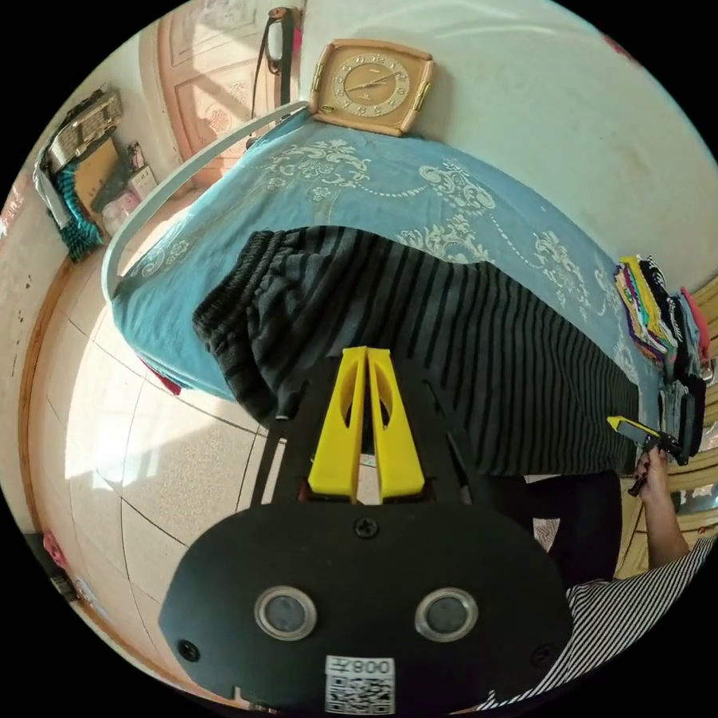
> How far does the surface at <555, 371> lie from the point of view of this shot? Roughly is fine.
0.43 meters
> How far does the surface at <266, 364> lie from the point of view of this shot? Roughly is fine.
0.31 meters
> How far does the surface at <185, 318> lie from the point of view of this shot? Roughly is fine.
0.40 meters
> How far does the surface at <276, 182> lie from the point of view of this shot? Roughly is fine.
0.58 meters
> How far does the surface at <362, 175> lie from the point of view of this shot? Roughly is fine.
0.64 meters
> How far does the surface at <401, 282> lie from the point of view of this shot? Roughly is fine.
0.42 meters
